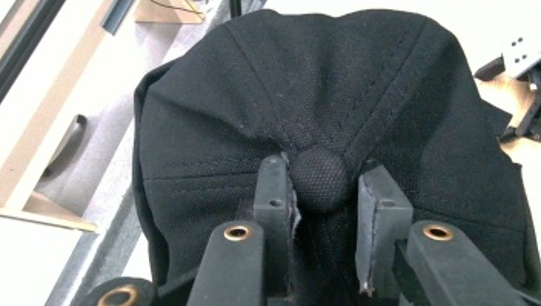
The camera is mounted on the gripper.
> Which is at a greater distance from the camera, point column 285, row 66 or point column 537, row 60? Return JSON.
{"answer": "point column 537, row 60"}
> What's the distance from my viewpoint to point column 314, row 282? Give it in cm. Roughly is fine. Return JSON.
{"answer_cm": 10}
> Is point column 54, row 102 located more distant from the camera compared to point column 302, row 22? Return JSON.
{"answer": true}
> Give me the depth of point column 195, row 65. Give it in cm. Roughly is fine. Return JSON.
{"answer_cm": 14}
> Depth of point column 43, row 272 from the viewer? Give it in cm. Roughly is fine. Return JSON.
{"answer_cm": 133}
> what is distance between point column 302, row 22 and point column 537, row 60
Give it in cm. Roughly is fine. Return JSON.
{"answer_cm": 30}
